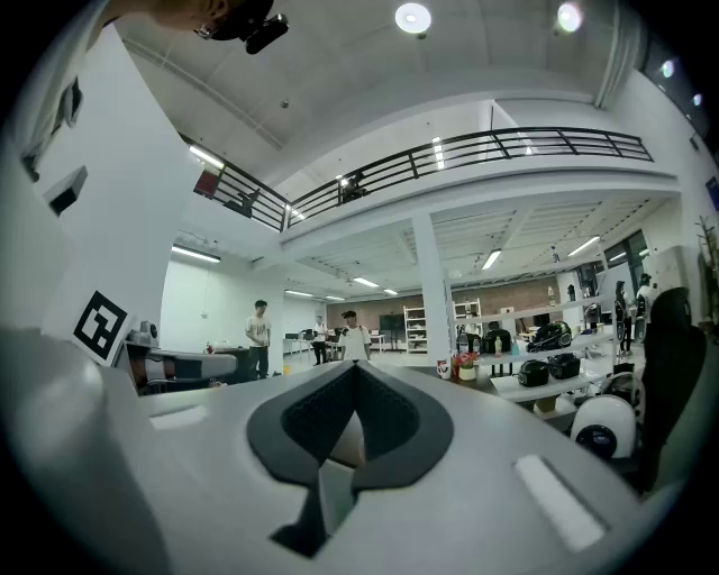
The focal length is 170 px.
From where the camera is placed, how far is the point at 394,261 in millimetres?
3724

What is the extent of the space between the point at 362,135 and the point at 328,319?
5.223m

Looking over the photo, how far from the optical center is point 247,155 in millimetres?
3251

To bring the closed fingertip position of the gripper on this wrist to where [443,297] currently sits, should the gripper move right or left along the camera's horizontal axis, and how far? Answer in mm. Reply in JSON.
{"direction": "right", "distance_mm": 792}

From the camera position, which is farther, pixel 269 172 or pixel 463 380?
pixel 269 172

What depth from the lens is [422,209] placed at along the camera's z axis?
5.485 feet

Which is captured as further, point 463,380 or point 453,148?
point 453,148

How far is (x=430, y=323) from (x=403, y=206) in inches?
50.99

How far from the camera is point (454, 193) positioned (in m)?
1.526

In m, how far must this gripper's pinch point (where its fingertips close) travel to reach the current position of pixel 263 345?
3.026

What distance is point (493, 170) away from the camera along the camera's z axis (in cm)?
126.4

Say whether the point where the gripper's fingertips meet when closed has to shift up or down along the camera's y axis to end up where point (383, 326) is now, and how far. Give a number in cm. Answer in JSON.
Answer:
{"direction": "down", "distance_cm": 145.4}

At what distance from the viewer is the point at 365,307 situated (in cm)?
633.9

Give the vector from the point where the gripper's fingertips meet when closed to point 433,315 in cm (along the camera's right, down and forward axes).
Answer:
(70.4, 23.8, 140.5)

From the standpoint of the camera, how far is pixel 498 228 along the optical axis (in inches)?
88.62

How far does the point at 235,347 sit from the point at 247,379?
71.7cm

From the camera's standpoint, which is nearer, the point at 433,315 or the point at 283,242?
the point at 433,315

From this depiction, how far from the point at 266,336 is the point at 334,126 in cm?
419.2

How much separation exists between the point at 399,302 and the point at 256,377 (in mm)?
4671

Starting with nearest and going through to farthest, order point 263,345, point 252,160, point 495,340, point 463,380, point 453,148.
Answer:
point 463,380
point 495,340
point 453,148
point 263,345
point 252,160

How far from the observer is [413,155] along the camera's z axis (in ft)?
6.821

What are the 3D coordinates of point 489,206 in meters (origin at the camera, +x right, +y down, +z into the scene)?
(1.359, -0.816, 1.427)

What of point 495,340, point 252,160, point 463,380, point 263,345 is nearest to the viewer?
point 463,380

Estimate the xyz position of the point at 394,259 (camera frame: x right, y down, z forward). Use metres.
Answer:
(0.782, -0.529, 3.640)

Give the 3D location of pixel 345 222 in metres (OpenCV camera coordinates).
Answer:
(-0.176, -0.795, 2.126)

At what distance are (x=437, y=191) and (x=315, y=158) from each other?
8.823ft

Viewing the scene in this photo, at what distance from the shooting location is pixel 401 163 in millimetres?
2086
